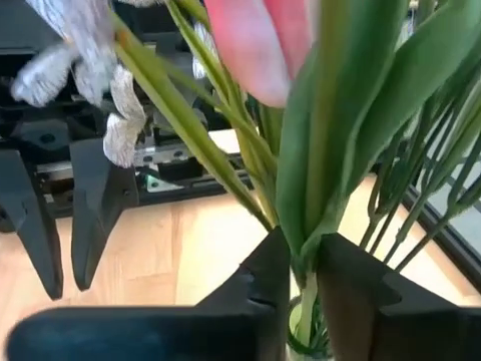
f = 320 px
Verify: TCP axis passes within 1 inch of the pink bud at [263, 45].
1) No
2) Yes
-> 1) No
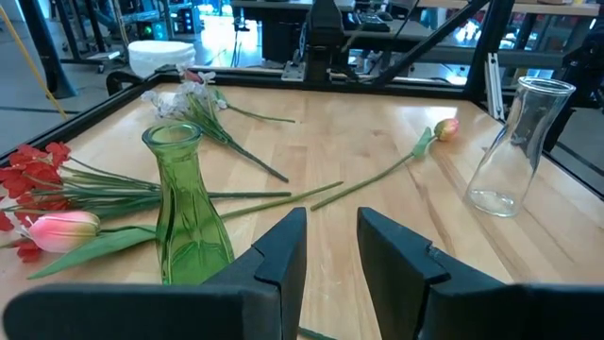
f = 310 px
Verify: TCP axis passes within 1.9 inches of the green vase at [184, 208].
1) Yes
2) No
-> 2) No
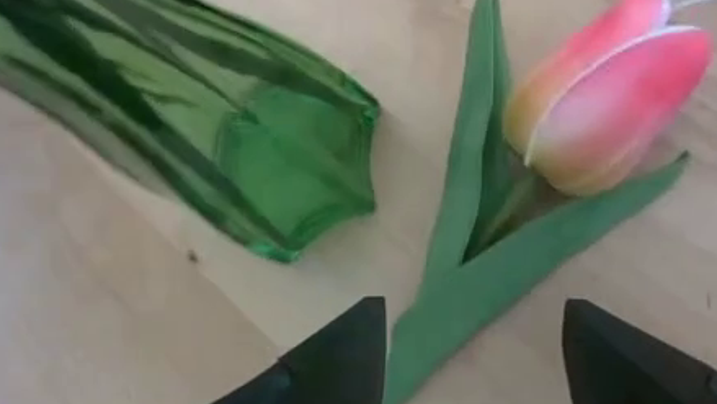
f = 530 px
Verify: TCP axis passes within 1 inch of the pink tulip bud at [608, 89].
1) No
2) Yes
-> 1) No
